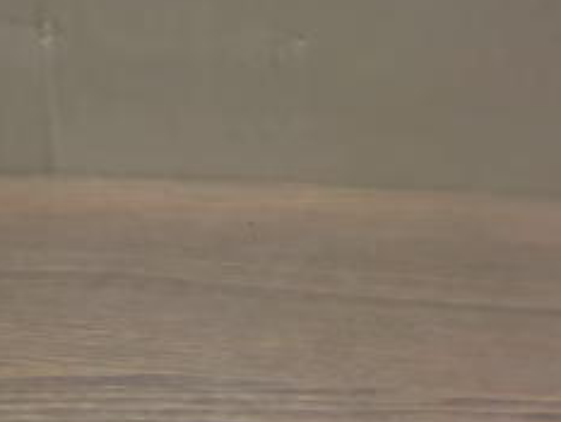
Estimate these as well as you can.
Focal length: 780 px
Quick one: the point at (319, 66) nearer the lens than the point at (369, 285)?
No.

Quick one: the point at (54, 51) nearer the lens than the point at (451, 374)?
No.

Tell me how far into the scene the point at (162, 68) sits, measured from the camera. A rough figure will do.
59 centimeters.

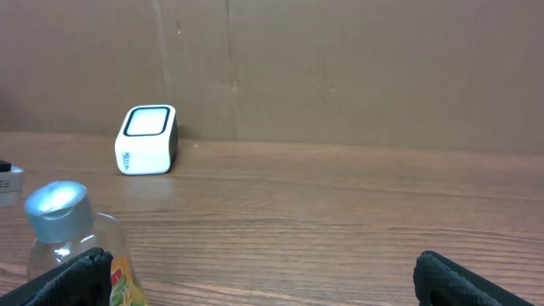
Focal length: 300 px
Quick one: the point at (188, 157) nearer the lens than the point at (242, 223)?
No.

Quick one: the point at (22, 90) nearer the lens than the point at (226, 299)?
No.

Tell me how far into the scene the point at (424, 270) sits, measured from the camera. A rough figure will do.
9 centimeters.

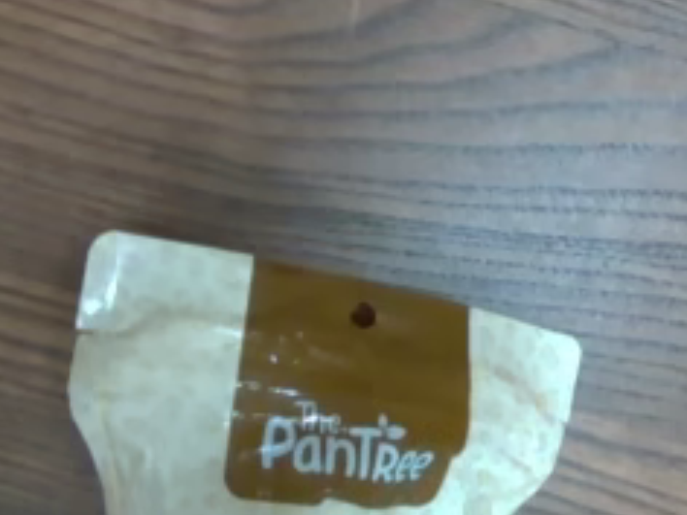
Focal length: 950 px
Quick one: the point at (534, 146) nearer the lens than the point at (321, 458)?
No.

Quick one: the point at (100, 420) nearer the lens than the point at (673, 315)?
Yes.

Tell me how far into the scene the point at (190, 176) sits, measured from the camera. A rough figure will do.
30 centimeters.

